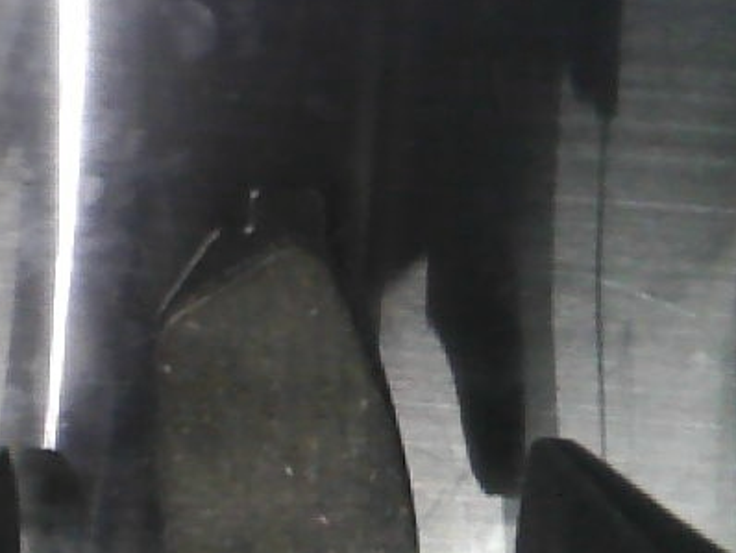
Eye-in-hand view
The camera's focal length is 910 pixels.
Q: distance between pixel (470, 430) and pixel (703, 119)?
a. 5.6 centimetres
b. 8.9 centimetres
a.

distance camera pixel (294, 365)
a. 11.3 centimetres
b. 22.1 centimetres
a.

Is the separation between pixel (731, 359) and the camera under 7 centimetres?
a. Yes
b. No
b.

